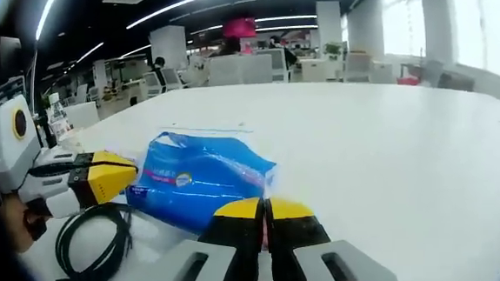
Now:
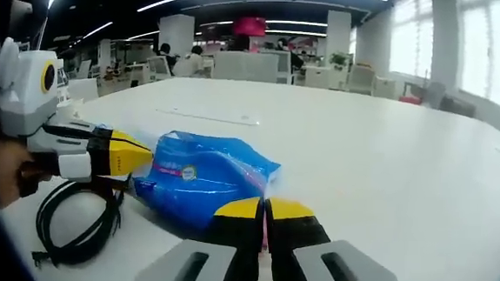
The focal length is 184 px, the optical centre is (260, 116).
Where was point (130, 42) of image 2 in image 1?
[124, 59]
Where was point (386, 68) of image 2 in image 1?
[381, 51]
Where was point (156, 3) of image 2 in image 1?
[144, 18]
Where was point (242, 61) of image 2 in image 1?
[235, 64]
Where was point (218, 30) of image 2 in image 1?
[209, 35]
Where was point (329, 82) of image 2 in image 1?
[325, 73]
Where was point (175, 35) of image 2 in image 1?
[167, 46]
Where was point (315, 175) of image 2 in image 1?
[312, 175]
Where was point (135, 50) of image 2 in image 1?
[129, 67]
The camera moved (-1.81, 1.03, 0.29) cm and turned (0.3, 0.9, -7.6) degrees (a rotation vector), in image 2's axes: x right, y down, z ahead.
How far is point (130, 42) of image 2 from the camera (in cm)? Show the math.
In image 1: (124, 59)
Lens distortion: too large to triangulate
Estimated depth ≈ 396.8 cm
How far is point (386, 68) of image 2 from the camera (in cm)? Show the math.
In image 1: (381, 51)
Lens distortion: too large to triangulate
Estimated depth ≈ 287.9 cm
